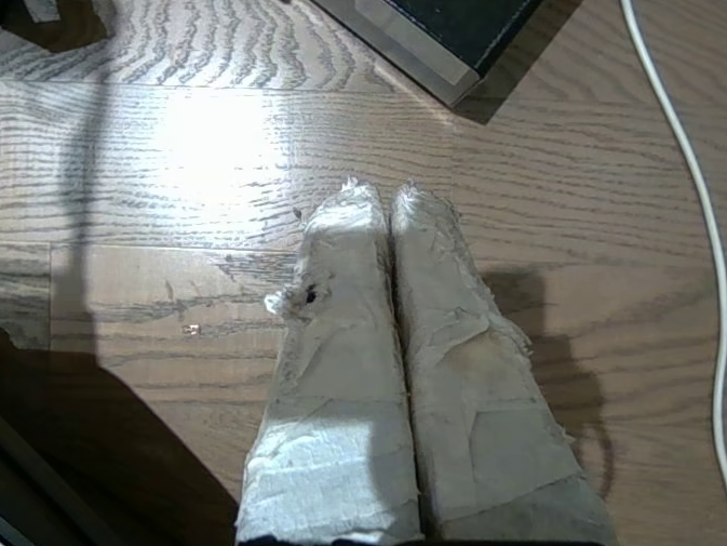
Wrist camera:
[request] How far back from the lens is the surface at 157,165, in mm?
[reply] 562mm
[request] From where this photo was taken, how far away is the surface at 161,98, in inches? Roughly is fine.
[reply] 22in
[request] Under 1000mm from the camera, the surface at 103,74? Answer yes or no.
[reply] yes
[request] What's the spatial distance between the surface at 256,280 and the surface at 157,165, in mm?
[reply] 125mm
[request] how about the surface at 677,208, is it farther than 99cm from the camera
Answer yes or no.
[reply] no
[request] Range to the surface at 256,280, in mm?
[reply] 572mm
